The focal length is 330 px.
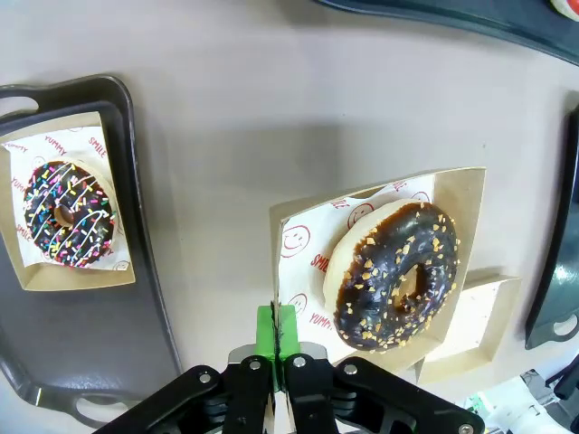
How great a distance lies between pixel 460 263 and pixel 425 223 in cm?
7.0

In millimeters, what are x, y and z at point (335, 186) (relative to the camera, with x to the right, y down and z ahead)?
(47, -34, 296)

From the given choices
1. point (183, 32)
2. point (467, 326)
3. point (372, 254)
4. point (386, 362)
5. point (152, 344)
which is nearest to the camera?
point (372, 254)

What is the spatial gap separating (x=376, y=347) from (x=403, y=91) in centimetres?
22.6

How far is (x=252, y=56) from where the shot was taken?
0.248 meters

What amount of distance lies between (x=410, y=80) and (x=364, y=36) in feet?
0.196

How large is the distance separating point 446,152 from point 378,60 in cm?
11.6

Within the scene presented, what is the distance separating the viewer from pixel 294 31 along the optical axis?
0.802 ft

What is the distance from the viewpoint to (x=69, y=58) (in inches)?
8.72

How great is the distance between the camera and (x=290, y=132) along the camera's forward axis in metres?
0.275

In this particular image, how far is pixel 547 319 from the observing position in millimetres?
392

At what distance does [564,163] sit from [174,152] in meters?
0.483

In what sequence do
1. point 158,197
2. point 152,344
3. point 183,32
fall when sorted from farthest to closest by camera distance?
point 152,344
point 158,197
point 183,32

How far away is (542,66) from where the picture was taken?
0.278 meters

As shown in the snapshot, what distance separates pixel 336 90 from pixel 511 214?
268 mm

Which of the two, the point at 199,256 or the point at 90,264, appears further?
the point at 199,256

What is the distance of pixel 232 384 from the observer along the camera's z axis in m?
0.090

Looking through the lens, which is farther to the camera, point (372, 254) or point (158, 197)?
point (158, 197)

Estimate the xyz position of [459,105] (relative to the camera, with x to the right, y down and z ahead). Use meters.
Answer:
(0.177, -0.119, 0.284)

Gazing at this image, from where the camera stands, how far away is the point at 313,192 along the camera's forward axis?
29.6 cm

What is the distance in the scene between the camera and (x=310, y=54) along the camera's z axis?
25.3 centimetres

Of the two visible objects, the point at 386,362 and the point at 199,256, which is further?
the point at 199,256

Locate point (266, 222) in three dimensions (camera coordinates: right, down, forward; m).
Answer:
(-0.016, 0.000, 0.300)
